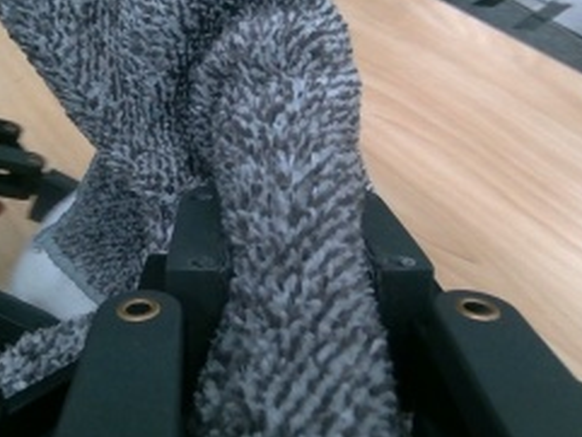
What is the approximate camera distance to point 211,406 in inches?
2.76

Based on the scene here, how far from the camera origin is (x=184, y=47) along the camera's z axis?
99mm

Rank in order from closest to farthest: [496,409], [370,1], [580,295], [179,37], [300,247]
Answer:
[496,409]
[300,247]
[179,37]
[580,295]
[370,1]

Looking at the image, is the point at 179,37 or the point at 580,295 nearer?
the point at 179,37

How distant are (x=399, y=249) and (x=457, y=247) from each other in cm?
22.2

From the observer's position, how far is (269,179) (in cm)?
8.3

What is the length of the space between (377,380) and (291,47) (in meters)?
0.057

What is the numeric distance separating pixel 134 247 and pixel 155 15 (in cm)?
5.2

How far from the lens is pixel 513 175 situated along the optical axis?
0.328 m

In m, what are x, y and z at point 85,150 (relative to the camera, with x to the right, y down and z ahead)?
(-0.129, -0.042, 0.316)

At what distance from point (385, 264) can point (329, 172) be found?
0.66 inches

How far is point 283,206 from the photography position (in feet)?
0.266

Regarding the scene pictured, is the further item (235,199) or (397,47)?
(397,47)

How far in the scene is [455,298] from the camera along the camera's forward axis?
79mm

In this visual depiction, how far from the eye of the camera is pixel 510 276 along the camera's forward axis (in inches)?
11.30

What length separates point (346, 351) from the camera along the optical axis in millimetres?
71

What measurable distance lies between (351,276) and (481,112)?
0.314 metres

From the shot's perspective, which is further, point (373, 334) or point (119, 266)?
point (119, 266)

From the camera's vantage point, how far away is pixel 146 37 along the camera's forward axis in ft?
0.327

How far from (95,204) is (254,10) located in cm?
5.8

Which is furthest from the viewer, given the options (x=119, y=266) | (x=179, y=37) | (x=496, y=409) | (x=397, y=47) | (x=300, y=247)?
(x=397, y=47)

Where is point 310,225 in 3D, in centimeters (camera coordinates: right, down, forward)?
(0.3, 0.1, 8.0)

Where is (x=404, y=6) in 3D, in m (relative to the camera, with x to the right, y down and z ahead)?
(0.090, -0.170, 0.424)
